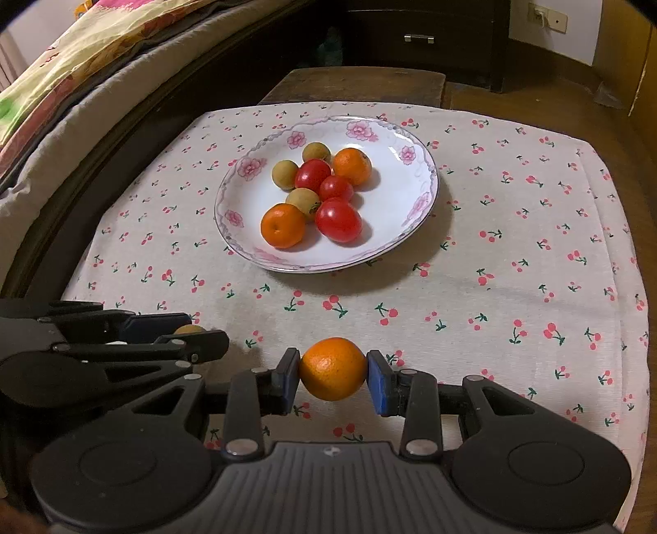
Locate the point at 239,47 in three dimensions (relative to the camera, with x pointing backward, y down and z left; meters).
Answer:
(-0.470, -0.494, 0.191)

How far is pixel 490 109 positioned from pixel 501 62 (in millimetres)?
194

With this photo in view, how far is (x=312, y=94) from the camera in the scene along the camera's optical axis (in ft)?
1.334

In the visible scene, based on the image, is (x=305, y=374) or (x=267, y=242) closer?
(x=305, y=374)

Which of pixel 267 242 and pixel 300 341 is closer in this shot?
pixel 300 341

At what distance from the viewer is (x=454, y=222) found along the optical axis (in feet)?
0.777

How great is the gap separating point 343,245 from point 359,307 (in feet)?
0.164

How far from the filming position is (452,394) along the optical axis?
0.286 feet

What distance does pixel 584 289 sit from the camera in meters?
0.182

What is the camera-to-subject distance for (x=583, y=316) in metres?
0.174

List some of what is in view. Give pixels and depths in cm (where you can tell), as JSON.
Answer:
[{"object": "cherry-print tablecloth", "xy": [513, 247], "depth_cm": 21.5}, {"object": "quilted bed", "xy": [82, 60]}, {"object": "plate", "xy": [404, 230], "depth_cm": 20.4}]

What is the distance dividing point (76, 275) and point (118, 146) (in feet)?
0.624

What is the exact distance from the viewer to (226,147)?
0.354 metres

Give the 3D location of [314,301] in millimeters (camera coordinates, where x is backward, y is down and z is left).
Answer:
(-226, 12, 12)

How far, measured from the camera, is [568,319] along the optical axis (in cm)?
17.7

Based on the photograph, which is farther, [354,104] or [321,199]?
[354,104]

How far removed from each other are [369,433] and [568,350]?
0.154m

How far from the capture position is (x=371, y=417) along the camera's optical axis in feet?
0.593
